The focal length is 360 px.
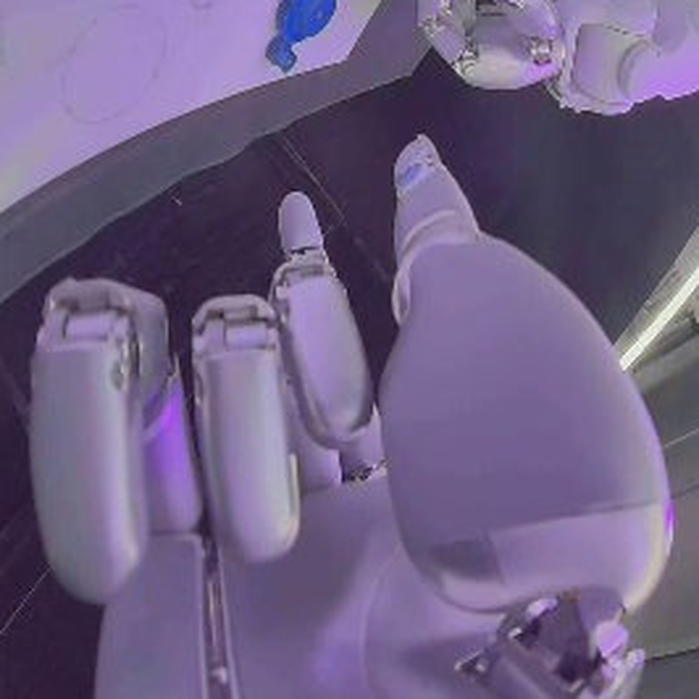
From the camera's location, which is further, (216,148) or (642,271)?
(642,271)

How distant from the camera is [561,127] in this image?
0.729m

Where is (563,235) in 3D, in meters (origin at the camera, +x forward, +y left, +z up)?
(0.868, -0.607, 0.245)

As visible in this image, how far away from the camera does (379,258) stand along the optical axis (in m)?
0.957

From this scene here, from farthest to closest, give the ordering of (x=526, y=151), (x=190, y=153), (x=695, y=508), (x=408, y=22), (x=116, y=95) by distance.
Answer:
(x=695, y=508)
(x=526, y=151)
(x=408, y=22)
(x=190, y=153)
(x=116, y=95)

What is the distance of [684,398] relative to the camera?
1.871m

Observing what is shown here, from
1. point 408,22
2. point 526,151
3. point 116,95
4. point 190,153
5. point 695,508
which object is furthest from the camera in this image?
point 695,508

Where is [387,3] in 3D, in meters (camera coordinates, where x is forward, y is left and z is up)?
(0.342, -0.037, 0.331)

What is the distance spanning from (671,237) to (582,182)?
1.232 feet

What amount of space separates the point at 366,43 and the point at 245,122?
0.205 m

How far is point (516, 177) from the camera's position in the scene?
2.713ft

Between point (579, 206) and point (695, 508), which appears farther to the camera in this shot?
point (695, 508)

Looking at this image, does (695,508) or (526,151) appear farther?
(695,508)

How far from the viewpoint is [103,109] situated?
0.550 feet

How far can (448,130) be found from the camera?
31.81 inches

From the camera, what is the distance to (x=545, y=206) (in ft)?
2.767

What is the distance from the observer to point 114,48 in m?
0.140

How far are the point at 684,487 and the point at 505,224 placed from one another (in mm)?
2119

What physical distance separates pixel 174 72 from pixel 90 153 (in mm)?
71

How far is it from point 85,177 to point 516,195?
942 mm

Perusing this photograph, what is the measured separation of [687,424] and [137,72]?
2.990 meters

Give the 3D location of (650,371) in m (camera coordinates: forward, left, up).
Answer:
(2.195, -2.350, -0.250)

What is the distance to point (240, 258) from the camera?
75.4 cm
